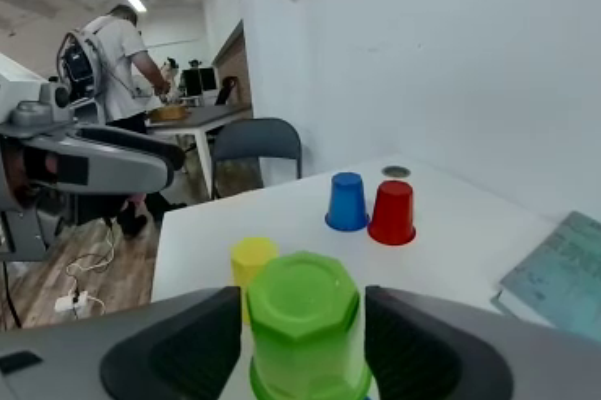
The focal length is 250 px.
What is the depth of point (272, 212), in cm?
44.8
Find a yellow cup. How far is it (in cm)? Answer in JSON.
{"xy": [254, 251], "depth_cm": 23.4}
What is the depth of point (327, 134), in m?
1.06
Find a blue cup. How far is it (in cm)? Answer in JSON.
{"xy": [348, 213], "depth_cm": 36.8}
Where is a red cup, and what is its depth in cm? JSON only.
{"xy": [390, 225], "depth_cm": 32.9}
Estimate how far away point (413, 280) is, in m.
0.27
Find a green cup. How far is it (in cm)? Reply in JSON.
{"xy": [307, 376], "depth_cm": 8.8}
